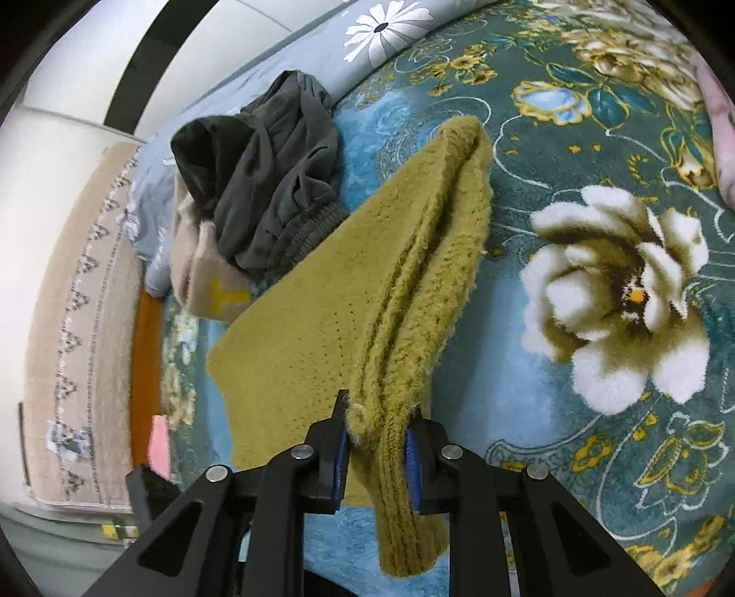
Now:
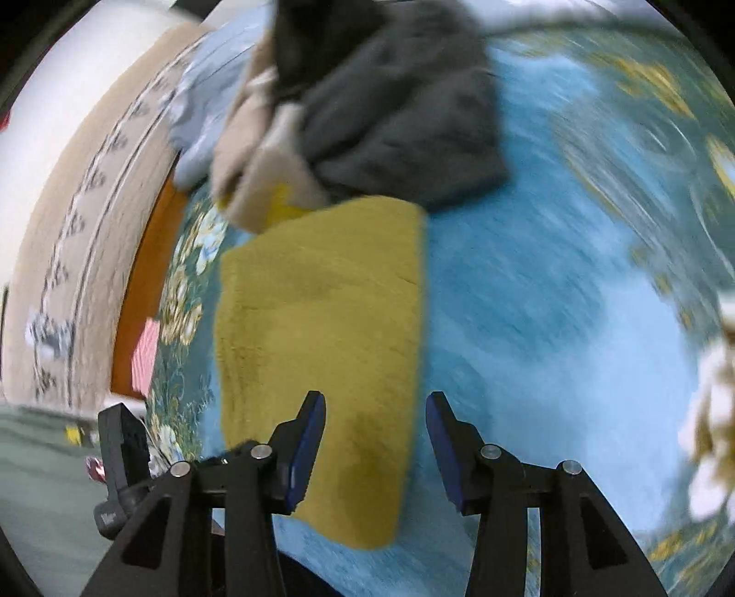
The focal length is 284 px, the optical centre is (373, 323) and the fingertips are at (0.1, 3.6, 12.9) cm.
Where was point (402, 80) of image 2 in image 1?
[266, 182]
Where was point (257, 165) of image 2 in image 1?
[195, 270]
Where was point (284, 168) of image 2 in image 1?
[214, 267]
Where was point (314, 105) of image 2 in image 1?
[220, 218]
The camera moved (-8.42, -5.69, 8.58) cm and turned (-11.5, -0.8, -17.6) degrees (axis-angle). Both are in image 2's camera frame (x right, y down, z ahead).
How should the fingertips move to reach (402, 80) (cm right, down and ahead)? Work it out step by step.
In image 1: (266, 182)
Lens distortion: too large to triangulate
Depth ≈ 16.9 cm
Right of the camera ≈ 2.4 cm
Down from the camera ≈ -20.1 cm
Offset = (right, down, depth) - fingertips = (2.4, -20.1, 16.9) - (0.1, 3.6, 12.9) = (2.3, -23.7, 4.0) cm
Is that point where the fingertips would close? no
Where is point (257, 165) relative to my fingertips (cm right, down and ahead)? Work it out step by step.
In image 1: (195, 270)
Lens distortion: too large to triangulate
Depth ≈ 20.5 cm
Right of the camera ≈ -10.2 cm
Down from the camera ≈ -13.8 cm
Offset = (right, down, depth) - fingertips = (-10.2, -13.8, 20.5) - (0.1, 3.6, 12.9) = (-10.3, -17.4, 7.6) cm
Is that point where the fingertips would close? no
